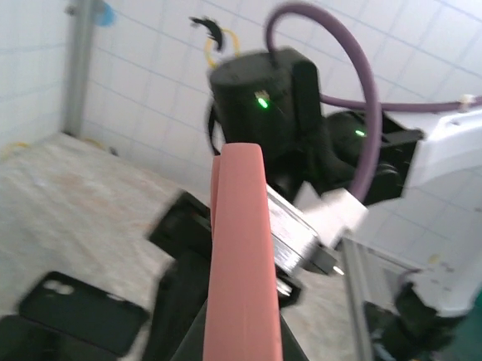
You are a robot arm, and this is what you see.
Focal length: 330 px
Input: What's the range from the camera to the black case at (x=62, y=303)?
A: 8.7 centimetres
B: 41.5 centimetres
C: 19.0 centimetres
D: 4.0 centimetres
Output: B
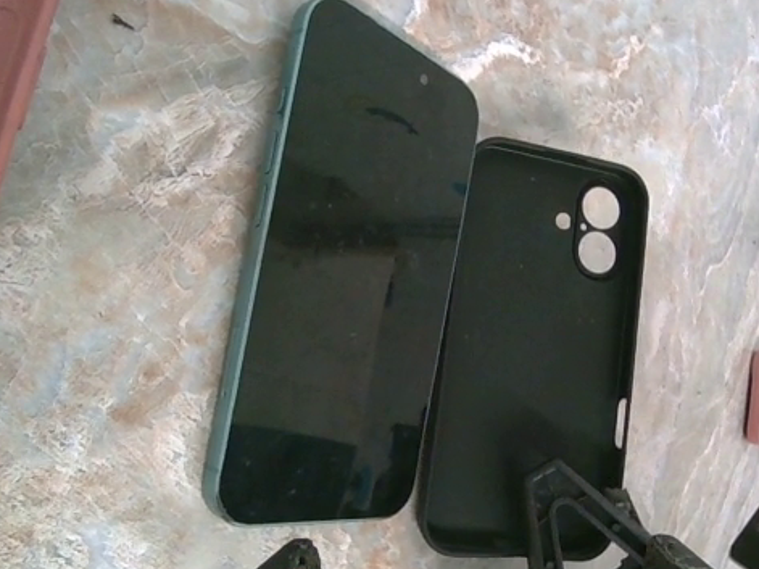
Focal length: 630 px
Input: What's the range from the camera to the black case at (x=534, y=376)?
A: 24.0 centimetres
B: 16.0 centimetres
C: 10.6 centimetres
D: 36.1 centimetres
Output: A
